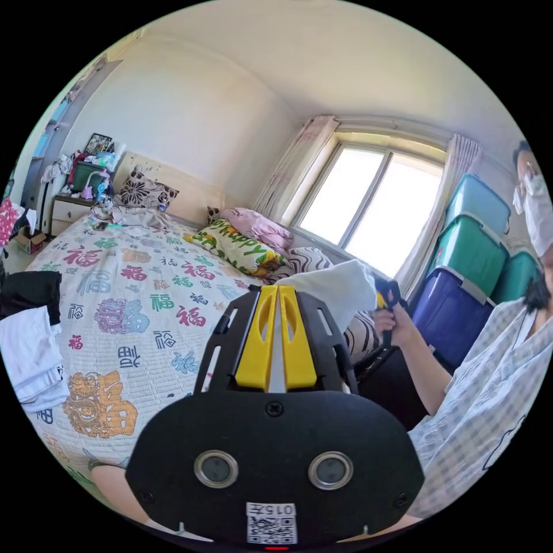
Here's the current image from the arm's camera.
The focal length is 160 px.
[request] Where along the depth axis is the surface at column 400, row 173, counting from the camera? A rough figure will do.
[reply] 130 cm
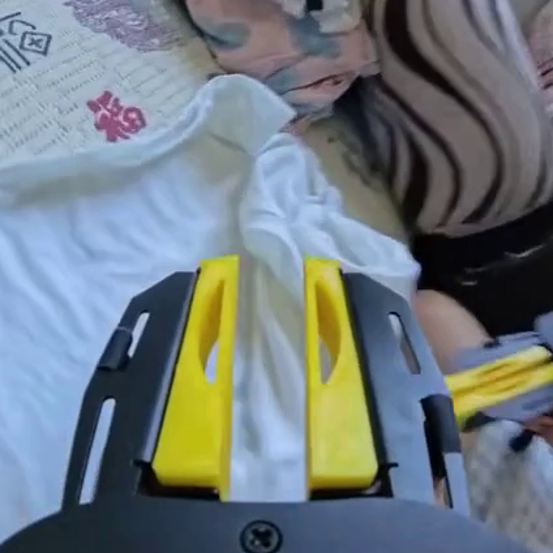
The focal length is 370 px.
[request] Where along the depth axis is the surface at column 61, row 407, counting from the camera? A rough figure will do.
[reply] 18 cm
